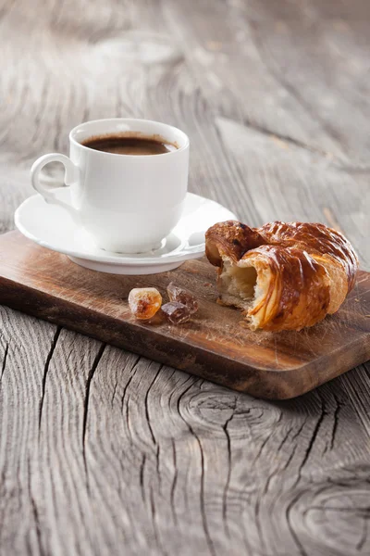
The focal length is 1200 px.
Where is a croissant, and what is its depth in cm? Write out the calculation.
Pixel: (281, 271)
Opposite edges: (209, 259), (353, 282)
Span in pixels = √((353 − 209)² + (282 − 259)²) = 146 px
Real span ≈ 8.8 cm
Distance from the camera = focal length × real span ÷ span in pixels = 1200 × 8.8 ÷ 146 = 72.3 cm
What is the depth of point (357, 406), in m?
0.687
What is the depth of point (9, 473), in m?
0.616
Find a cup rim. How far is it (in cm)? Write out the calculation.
Pixel: (128, 120)
Opposite edges: (69, 134), (189, 140)
Span in pixels = √((189 − 69)² + (140 − 134)²) = 120 px
Real span ≈ 7.9 cm
Distance from the camera = focal length × real span ÷ span in pixels = 1200 × 7.9 ÷ 120 = 79.0 cm
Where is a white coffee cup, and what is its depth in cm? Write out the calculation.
Pixel: (123, 184)
Opposite edges: (34, 162), (182, 199)
Span in pixels = √((182 − 34)² + (199 − 162)²) = 153 px
Real span ≈ 9.9 cm
Distance from the camera = focal length × real span ÷ span in pixels = 1200 × 9.9 ÷ 153 = 77.6 cm
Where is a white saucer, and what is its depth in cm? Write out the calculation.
Pixel: (117, 263)
Opposite edges: (18, 228), (234, 219)
Span in pixels = √((234 − 18)² + (228 − 219)²) = 216 px
Real span ≈ 14.6 cm
Distance from the camera = focal length × real span ÷ span in pixels = 1200 × 14.6 ÷ 216 = 81.1 cm
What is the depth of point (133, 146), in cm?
81.1
